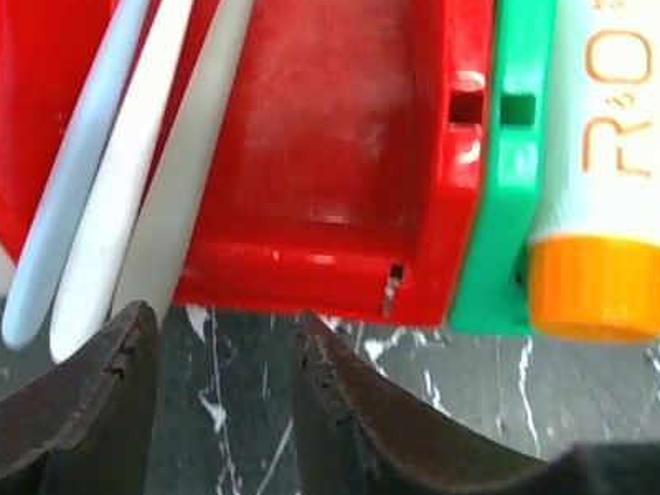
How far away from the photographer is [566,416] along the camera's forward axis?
23.3 cm

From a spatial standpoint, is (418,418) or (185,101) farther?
(185,101)

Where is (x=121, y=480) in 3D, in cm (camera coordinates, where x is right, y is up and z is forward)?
(-2.9, -3.2, 9.6)

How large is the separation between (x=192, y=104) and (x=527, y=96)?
3.30 inches

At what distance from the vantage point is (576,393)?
23.1 centimetres

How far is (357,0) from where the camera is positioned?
0.218 m

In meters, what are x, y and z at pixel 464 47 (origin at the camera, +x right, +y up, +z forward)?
(0.026, 0.040, 0.146)

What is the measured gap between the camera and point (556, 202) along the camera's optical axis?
0.161 m

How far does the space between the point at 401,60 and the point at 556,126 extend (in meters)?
0.069

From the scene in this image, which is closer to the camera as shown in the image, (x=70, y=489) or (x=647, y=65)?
(x=70, y=489)

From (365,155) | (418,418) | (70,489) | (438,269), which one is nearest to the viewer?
(70,489)

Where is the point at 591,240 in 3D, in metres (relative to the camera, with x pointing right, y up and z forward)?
(0.054, 0.002, 0.157)

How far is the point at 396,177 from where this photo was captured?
0.222 metres

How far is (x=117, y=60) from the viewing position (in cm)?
18.5

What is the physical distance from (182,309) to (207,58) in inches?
3.49

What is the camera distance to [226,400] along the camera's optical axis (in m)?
0.239

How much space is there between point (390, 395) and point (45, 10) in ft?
0.457

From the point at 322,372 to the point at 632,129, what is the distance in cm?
9.7

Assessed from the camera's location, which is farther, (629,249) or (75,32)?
(75,32)

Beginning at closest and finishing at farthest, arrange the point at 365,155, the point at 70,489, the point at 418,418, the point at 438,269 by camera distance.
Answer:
the point at 70,489
the point at 418,418
the point at 438,269
the point at 365,155

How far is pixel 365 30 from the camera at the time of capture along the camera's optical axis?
219 mm

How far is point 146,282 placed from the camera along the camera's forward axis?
0.181 m

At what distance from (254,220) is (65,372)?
0.403 ft
